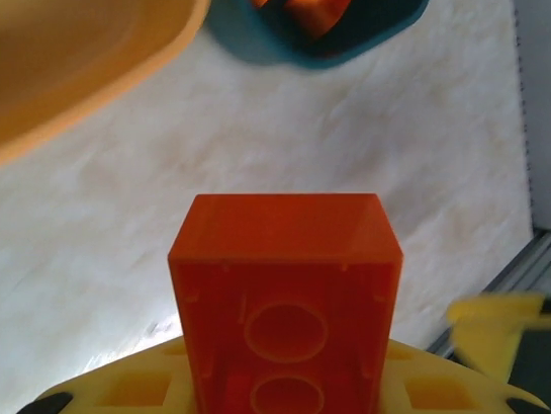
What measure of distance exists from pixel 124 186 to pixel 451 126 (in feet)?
1.067

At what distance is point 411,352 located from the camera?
80 mm

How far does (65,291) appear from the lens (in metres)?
0.217

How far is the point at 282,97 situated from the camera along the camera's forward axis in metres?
0.282

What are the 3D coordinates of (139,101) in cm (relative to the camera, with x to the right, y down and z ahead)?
(-7.7, -6.0, 22.7)

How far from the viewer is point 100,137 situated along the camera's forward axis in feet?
0.716

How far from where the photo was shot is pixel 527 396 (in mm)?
64

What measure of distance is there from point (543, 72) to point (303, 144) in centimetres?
41.1

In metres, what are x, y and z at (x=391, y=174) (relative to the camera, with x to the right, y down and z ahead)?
(0.106, -0.029, 0.359)

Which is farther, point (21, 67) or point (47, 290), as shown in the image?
point (47, 290)

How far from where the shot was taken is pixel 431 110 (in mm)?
380

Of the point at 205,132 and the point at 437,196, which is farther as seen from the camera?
the point at 437,196

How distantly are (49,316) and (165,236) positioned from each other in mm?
74

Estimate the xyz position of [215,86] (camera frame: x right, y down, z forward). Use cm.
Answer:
(-3.8, -7.6, 25.2)

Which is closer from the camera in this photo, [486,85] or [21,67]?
[21,67]

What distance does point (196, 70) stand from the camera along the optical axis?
0.801 ft

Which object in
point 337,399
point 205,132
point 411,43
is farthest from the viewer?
point 411,43

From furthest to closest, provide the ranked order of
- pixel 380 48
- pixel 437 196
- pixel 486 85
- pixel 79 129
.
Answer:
pixel 486 85 > pixel 437 196 > pixel 380 48 > pixel 79 129

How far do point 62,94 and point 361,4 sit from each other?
210 mm

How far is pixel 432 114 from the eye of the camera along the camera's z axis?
0.381 meters

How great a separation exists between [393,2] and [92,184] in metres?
0.226

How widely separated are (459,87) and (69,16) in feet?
1.172

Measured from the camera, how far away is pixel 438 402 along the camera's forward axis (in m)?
0.068
